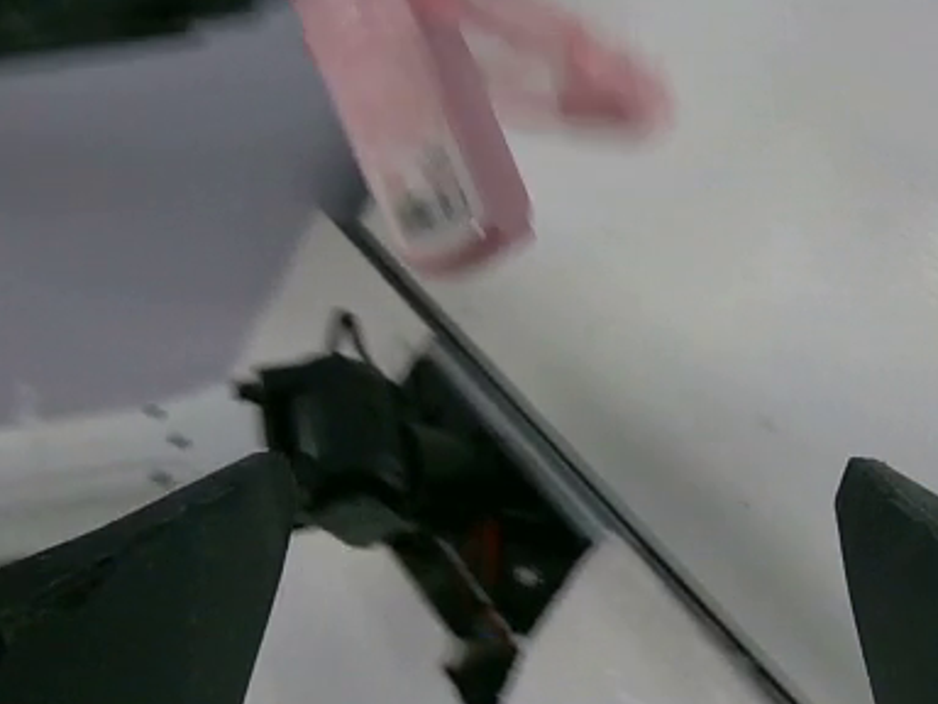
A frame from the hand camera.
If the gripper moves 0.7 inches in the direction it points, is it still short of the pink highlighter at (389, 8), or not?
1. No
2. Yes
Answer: 2
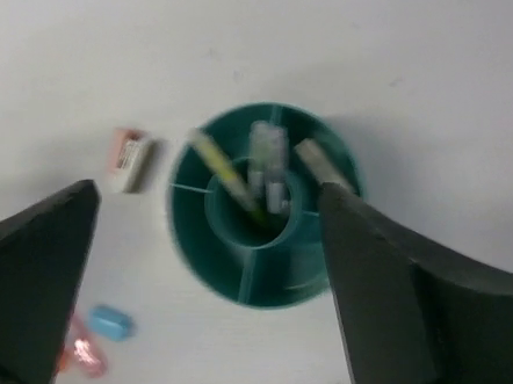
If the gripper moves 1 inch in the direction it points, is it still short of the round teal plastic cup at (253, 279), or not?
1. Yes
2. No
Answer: 1
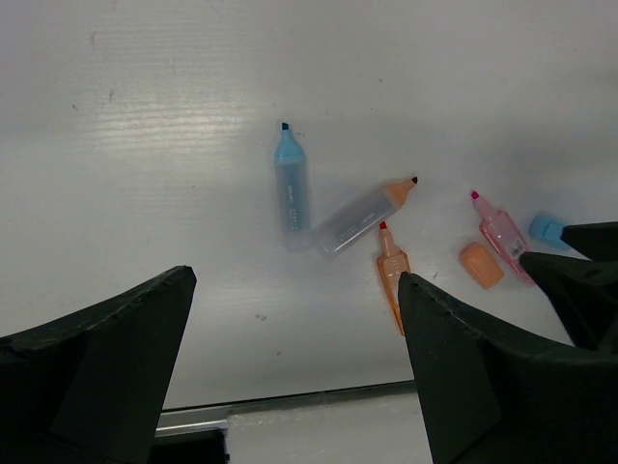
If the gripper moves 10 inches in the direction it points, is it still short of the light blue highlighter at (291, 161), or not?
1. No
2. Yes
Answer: 1
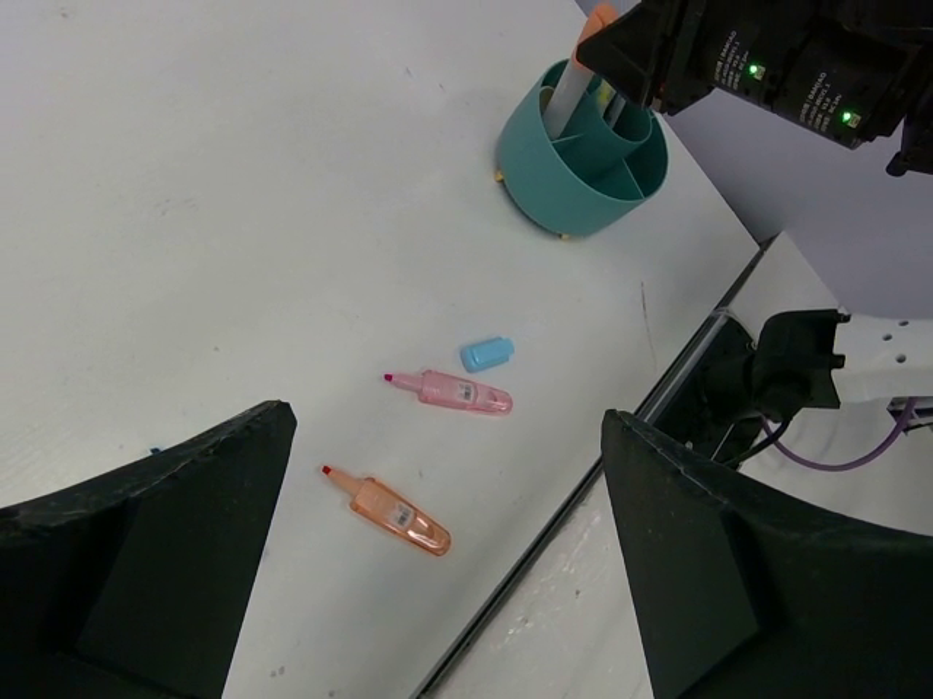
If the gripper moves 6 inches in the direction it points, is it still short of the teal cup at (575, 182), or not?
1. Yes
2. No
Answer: 1
